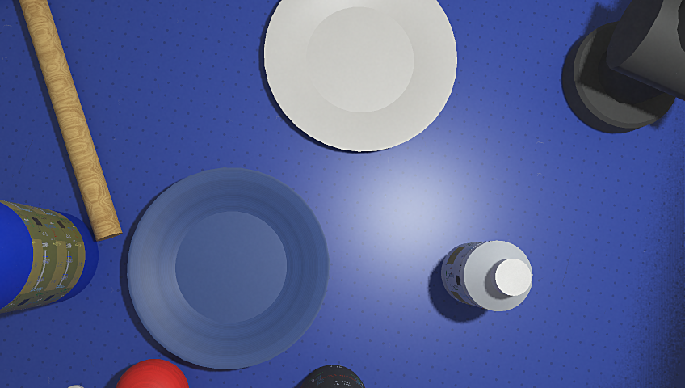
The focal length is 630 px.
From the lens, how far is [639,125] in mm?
634

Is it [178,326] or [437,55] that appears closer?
[178,326]

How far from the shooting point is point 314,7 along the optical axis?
64.4cm

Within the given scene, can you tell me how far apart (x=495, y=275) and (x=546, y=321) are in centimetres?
16.2

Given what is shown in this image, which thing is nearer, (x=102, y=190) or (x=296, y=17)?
(x=102, y=190)

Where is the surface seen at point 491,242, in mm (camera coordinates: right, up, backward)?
(131, -42, -555)

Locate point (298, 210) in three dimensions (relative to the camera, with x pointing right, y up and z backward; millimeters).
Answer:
(-43, -16, -614)

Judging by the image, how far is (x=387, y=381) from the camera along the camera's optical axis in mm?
622

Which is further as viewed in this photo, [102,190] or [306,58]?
[306,58]

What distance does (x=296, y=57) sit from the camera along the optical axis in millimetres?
639

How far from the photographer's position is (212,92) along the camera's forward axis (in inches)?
25.10

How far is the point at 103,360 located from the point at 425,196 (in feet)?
1.151

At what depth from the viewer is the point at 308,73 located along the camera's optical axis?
2.108 ft

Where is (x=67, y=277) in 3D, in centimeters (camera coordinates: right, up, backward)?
(-23.4, -7.1, -53.9)

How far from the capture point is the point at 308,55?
64.5 cm

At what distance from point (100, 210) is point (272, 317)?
0.626 ft

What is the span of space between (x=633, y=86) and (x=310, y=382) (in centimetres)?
40.5

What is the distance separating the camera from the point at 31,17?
0.606 meters

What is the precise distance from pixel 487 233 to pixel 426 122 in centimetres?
12.9

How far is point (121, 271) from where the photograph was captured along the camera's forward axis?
2.013 feet

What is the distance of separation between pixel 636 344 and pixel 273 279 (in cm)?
37.5
